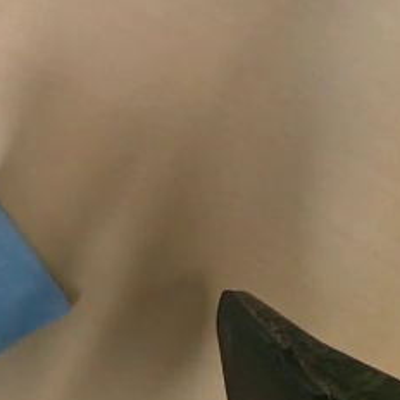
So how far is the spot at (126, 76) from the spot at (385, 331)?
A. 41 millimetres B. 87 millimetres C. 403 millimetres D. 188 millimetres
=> B
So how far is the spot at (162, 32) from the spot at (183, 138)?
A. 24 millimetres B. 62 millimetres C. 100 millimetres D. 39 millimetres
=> A
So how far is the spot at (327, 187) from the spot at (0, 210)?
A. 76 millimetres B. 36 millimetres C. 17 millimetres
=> A
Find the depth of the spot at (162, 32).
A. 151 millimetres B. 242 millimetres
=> A
